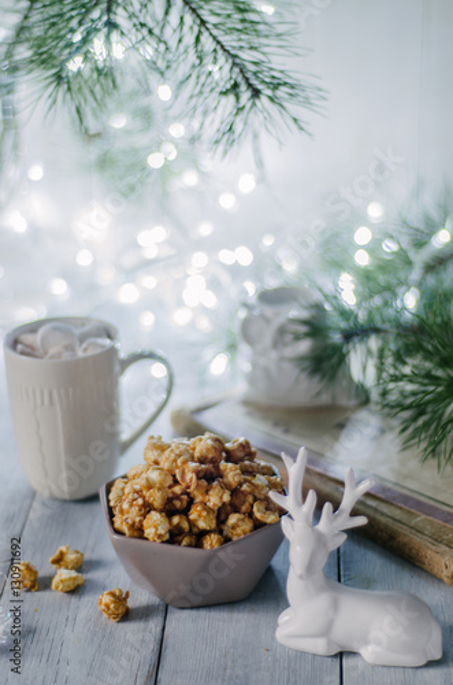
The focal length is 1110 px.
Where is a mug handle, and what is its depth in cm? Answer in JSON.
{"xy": [159, 407], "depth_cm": 91.2}
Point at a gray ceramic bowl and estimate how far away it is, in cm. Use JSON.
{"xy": [195, 565], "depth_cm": 71.7}
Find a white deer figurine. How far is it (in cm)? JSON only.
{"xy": [337, 602], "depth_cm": 69.9}
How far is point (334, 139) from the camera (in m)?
1.167
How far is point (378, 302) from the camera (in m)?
0.943
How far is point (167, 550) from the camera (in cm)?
71.5
